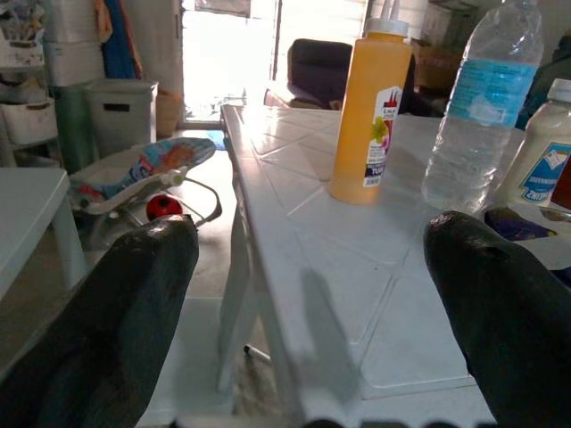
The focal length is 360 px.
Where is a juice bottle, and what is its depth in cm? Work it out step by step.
Position in the image: (381, 55)
Edge pixels: (345, 95), (398, 106)
Size in pixels = √((398 - 345)² + (106 - 95)²) = 54 px
Real size ≈ 5.1 cm
Depth = focal length · real size / size in pixels = 360 · 5.1 / 54 = 34.0 cm
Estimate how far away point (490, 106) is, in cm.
32.9
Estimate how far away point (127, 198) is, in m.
1.286
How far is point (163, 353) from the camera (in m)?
0.079
